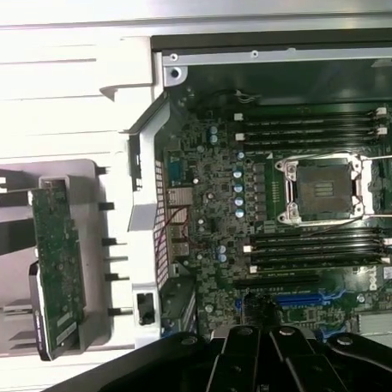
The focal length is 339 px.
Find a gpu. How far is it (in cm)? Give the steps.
Position in the image: (57, 267)
Opposite edges: (56, 179), (59, 353)
Apparent size = √((59 − 56)² + (353 − 179)²) = 174 px
Physical size ≈ 16.4 cm
Depth = focal length × physical size / apparent size = 339 × 16.4 / 174 = 32.0 cm
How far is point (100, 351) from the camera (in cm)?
37.6
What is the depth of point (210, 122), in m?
0.356
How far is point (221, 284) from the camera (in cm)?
36.2
